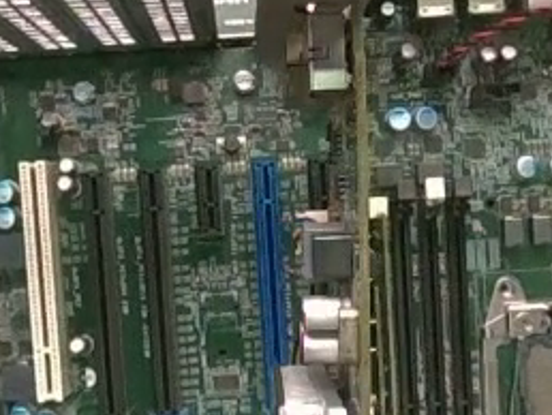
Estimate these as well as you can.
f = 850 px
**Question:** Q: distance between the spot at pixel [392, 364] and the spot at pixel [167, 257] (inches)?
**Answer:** ~3.6 in

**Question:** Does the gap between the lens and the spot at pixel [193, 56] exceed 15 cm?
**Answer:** Yes.

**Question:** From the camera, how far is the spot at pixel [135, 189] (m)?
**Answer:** 0.309 m from the camera.

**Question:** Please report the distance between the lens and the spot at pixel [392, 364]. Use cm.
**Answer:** Roughly 30.9 cm.

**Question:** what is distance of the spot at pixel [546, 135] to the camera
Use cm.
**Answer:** The depth is 31.4 cm.

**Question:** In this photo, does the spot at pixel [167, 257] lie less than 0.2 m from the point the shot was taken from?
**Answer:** No.

